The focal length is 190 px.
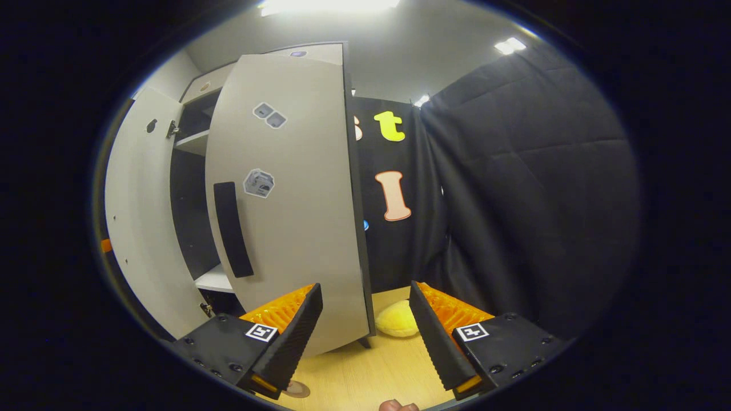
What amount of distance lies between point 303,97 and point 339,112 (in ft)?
0.25

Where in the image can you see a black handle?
[231,228]

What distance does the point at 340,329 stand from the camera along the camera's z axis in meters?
0.33

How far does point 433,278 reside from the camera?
1077mm

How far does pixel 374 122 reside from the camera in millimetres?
1019

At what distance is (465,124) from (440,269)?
3.365 feet

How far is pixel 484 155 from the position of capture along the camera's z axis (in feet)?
2.35

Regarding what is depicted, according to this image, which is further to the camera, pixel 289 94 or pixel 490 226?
pixel 490 226

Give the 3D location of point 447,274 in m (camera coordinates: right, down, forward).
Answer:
(0.525, 0.479, 1.027)

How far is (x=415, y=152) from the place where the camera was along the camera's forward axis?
1.12 meters

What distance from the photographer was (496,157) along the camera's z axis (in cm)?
65.2

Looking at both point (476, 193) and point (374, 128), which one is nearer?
point (476, 193)

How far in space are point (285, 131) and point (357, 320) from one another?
0.47 metres

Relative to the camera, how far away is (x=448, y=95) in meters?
0.82

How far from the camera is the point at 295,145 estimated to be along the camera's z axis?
26.1 centimetres

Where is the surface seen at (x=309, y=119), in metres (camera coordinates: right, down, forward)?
(-0.098, -0.177, 0.267)

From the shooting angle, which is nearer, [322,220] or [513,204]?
[322,220]

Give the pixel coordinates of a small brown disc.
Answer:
(297, 389)

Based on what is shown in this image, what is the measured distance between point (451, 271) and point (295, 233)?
1.07 meters
